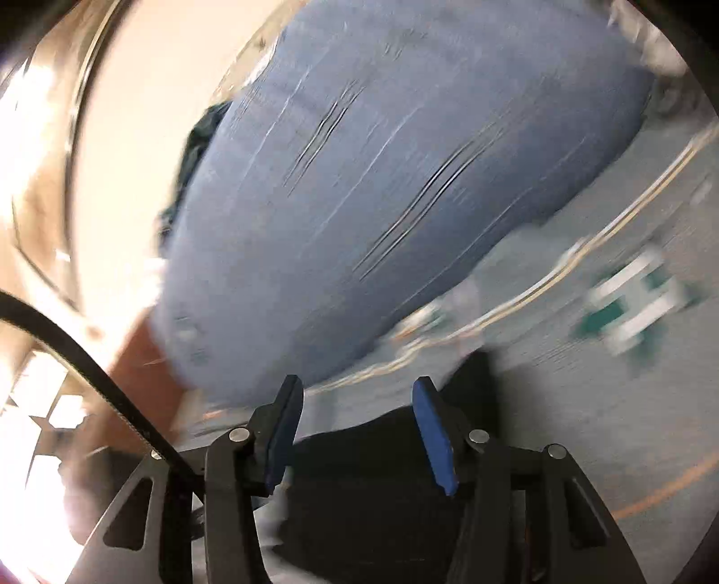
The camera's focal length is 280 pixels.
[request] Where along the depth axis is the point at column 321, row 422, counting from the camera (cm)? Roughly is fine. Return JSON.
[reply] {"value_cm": 39}
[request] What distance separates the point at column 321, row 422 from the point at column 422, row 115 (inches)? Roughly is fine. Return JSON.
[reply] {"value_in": 17}
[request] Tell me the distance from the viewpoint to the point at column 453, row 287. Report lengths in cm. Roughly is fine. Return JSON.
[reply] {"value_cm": 35}
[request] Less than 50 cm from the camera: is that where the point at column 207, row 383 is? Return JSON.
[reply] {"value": false}
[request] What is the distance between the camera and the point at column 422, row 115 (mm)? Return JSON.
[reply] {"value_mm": 248}
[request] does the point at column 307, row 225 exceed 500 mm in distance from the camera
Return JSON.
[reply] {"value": false}
